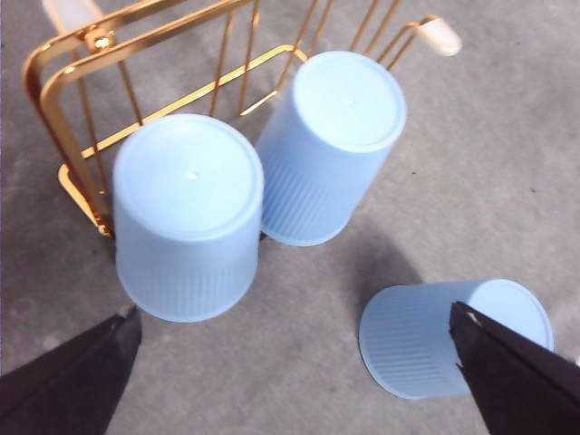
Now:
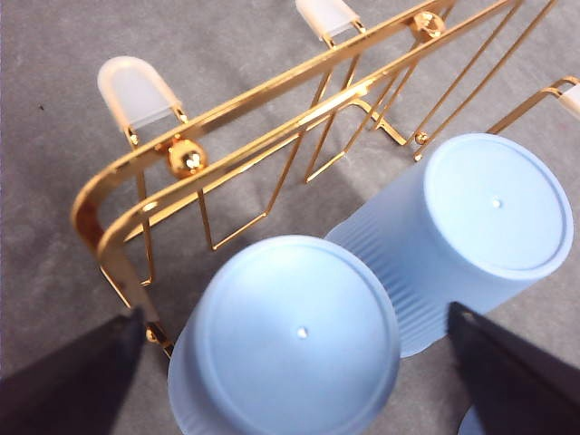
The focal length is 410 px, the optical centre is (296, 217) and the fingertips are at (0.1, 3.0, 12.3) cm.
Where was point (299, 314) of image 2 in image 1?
[191, 164]
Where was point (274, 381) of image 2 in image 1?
[170, 202]
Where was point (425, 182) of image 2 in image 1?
[294, 85]
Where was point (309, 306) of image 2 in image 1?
[199, 160]
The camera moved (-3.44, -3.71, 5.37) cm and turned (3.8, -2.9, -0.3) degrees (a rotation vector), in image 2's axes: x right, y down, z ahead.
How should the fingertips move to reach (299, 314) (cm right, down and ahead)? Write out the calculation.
Match in image 1: (191, 164)
Lens distortion: small
Without the rotation = (191, 164) rotated by (-3.8, 2.9, 0.3) degrees = (214, 191)
Parallax in y = 191 − 314 = -123 px
Pixels from centre = 191 − 217 = -26 px
Depth = (focal length × move down − pixels from centre × move ahead) / parallax = (410 × (-3.71) − (-26) × 5.37) / (-123) = (-1521.1 − (-139.62)) / (-123) = -1381.48 / (-123) = 11.2 cm
Right of the camera = (x − centre x) × depth / focal length = (299 − 296) × 11.2 / 410 = 0.1 cm
Down from the camera = (y − centre y) × depth / focal length = (314 − 217) × 11.2 / 410 = 2.6 cm
Offset = (right, down, depth) − fingertips = (0.1, 2.6, 11.2) − (0.1, 3.0, 12.3) = (0.0, -0.4, -1.1) cm
Between the fingers? yes
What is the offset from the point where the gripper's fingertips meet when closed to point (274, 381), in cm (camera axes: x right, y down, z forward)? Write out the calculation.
Match in image 1: (170, 202)
Lens distortion: small
Without the rotation = (170, 202) rotated by (-3.8, 2.9, 0.3) degrees = (192, 229)
Parallax in y = 229 − 381 = -152 px
Pixels from centre = 229 − 217 = 12 px
Depth = (focal length × move down − pixels from centre × move ahead) / parallax = (410 × (-3.71) − 12 × 5.37) / (-152) = (-1521.1 − 64.44) / (-152) = -1585.54 / (-152) = 10.4 cm
Right of the camera = (x − centre x) × depth / focal length = (274 − 296) × 10.4 / 410 = -0.6 cm
Down from the camera = (y − centre y) × depth / focal length = (381 − 217) × 10.4 / 410 = 4.2 cm
Offset = (right, down, depth) − fingertips = (-0.6, 4.2, 10.4) − (0.1, 3.0, 12.3) = (-0.7, 1.2, -1.9) cm
Between the fingers? yes
